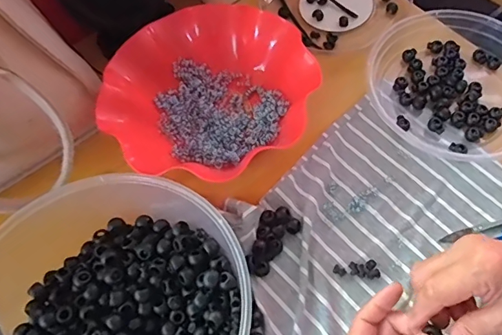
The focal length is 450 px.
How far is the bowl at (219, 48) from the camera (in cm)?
50.2
